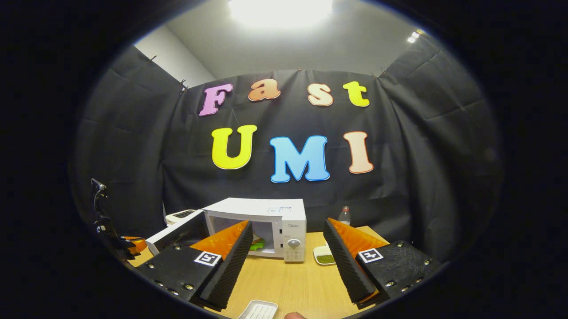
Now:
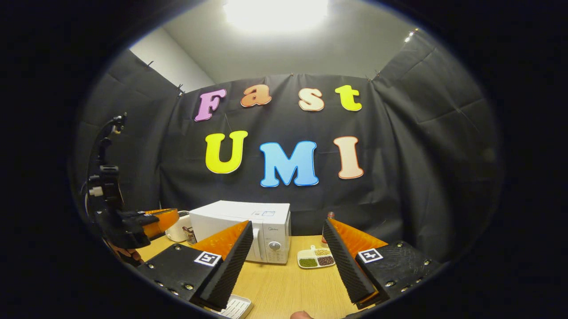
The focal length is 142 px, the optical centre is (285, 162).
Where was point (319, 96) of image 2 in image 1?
[328, 92]
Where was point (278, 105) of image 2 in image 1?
[287, 99]
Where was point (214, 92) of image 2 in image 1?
[220, 87]
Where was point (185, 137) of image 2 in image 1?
[190, 132]
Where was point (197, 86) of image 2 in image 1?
[200, 81]
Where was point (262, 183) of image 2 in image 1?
[273, 179]
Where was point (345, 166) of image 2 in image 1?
[355, 161]
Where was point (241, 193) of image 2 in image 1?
[250, 190]
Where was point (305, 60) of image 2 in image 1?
[308, 57]
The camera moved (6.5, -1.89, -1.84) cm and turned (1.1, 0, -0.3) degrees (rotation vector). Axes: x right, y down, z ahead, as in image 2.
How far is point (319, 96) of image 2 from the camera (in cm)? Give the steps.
In image 1: (328, 92)
Lens distortion: too large to triangulate
Depth ≈ 90.6 cm
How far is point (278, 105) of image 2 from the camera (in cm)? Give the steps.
In image 1: (287, 99)
Lens distortion: too large to triangulate
Depth ≈ 91.4 cm
